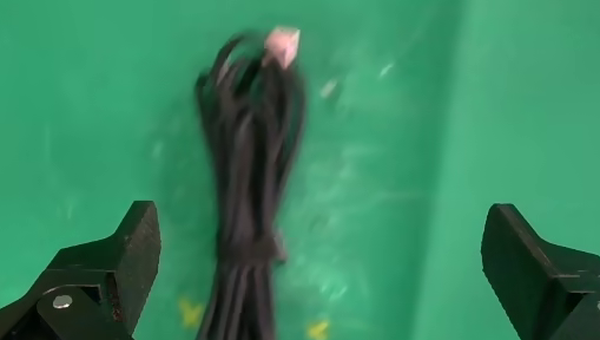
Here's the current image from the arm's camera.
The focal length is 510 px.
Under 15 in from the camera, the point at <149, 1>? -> yes
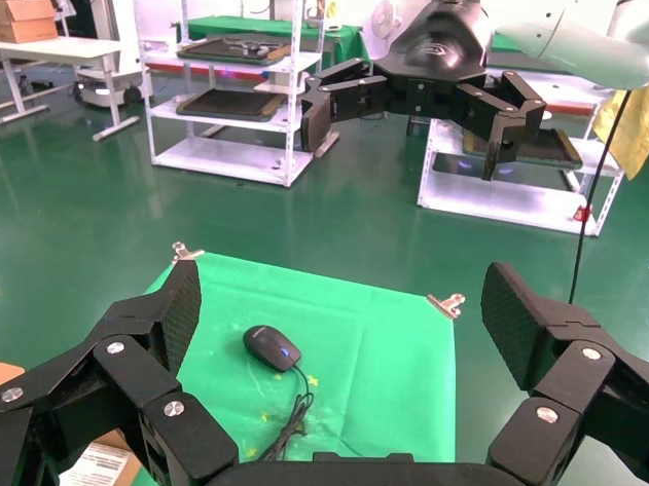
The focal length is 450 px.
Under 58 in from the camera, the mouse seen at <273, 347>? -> yes
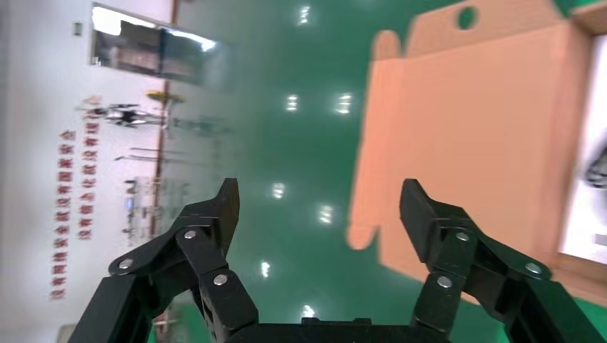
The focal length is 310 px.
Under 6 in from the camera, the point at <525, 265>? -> yes
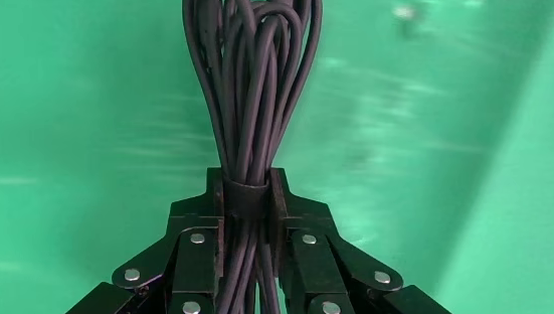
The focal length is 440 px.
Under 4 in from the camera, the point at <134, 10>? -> no
